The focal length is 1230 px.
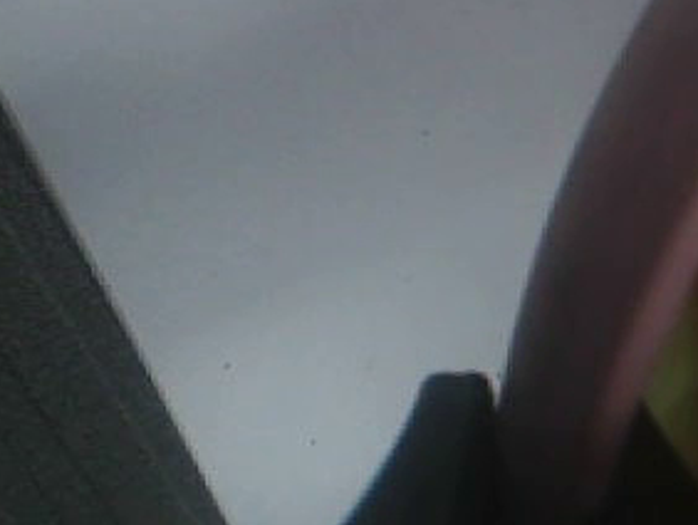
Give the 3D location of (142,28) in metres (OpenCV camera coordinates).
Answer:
(-0.038, -0.043, 0.233)

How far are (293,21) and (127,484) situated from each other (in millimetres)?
1131

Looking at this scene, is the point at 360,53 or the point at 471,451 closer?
the point at 471,451

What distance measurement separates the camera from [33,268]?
1.153 meters

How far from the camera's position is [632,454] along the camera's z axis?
9.6 centimetres

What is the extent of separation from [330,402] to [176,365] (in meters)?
0.039

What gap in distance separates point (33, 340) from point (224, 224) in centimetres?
97.3

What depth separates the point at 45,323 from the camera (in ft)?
3.895

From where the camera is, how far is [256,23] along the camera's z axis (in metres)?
0.239

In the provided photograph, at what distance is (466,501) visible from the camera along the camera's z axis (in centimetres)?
9.4

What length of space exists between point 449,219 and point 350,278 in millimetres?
26

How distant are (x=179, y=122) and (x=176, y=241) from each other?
0.027 metres

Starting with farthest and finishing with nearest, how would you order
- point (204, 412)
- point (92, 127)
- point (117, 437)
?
1. point (117, 437)
2. point (204, 412)
3. point (92, 127)

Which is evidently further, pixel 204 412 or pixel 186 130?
pixel 204 412

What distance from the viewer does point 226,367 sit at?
0.281m

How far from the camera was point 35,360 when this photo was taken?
120.7 centimetres

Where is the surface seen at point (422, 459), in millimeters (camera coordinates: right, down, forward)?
(6, 15, 99)

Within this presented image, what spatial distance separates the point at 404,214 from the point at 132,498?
1112mm

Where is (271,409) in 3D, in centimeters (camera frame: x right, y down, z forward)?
(-1.7, 3.3, 29.1)

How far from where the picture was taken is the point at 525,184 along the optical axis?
0.918 ft

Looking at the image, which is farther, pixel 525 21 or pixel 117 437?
pixel 117 437

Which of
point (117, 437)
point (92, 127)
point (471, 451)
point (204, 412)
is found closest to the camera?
point (471, 451)

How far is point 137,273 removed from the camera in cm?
26.1
